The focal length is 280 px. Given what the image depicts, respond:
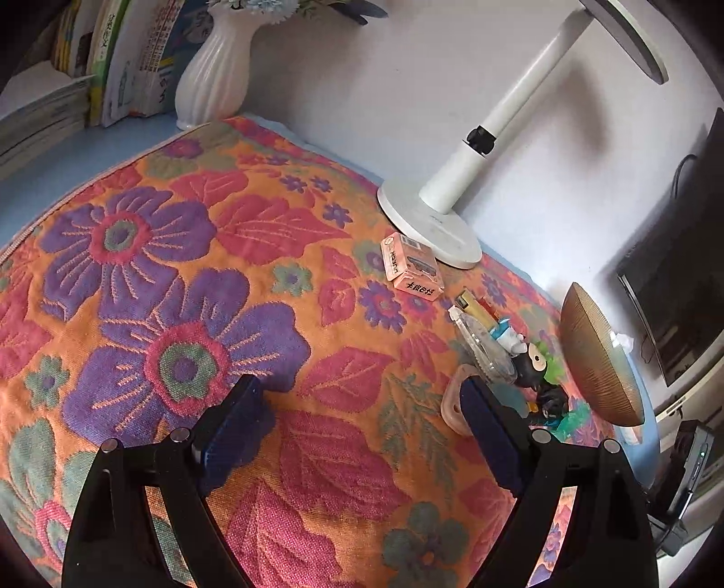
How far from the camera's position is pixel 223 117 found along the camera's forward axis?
25.1 centimetres

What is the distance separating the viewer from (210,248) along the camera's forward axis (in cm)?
14.8

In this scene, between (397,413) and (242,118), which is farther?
(242,118)

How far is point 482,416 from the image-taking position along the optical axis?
0.088 metres

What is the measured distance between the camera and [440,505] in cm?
11.8

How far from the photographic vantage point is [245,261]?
6.23 inches

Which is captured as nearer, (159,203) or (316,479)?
(316,479)

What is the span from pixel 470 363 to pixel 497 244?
0.344 meters

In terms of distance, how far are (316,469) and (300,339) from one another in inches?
2.72

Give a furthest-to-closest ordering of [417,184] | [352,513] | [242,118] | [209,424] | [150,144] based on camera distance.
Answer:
1. [417,184]
2. [242,118]
3. [150,144]
4. [352,513]
5. [209,424]

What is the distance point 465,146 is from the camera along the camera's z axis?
0.939ft

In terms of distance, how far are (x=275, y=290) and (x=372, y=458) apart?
0.351 ft

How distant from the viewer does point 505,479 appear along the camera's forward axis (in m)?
0.063

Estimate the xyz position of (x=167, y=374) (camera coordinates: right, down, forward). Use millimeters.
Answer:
(-82, 31, 96)

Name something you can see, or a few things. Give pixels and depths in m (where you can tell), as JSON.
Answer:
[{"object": "dark monitor", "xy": [678, 280]}, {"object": "pink card box", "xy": [411, 267], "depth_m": 0.214}]

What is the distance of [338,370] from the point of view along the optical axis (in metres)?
0.147

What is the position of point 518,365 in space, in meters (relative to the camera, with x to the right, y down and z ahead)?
(0.138, 0.055, 0.208)

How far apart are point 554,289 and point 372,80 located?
540 millimetres
